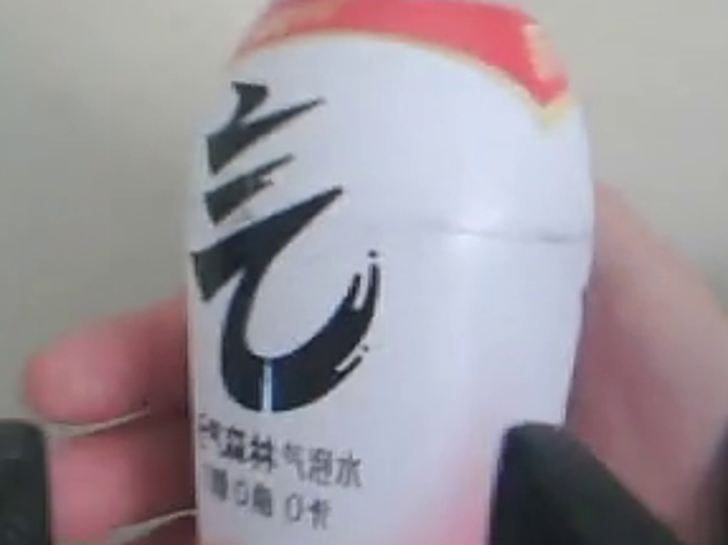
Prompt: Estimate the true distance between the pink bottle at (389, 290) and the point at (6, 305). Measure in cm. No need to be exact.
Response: They're about 20 centimeters apart.

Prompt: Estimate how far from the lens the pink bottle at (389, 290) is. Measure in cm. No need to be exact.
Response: That's 15 centimeters.

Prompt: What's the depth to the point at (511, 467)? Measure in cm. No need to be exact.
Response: It's roughly 11 centimeters from the lens.

